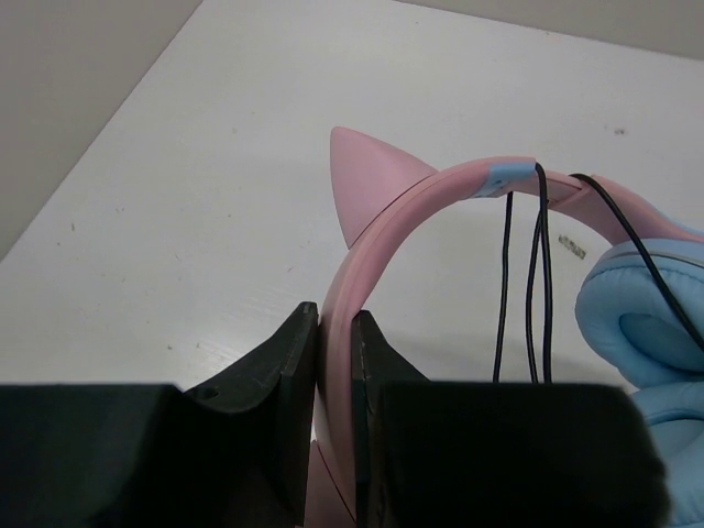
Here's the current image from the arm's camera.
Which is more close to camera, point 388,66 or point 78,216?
point 78,216
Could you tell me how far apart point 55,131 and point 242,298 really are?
27.7 centimetres
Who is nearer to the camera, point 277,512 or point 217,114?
point 277,512
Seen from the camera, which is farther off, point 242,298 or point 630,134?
point 630,134
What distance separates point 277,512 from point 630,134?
54.9 centimetres
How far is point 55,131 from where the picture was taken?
45.4 centimetres
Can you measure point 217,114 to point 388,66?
21.8 centimetres
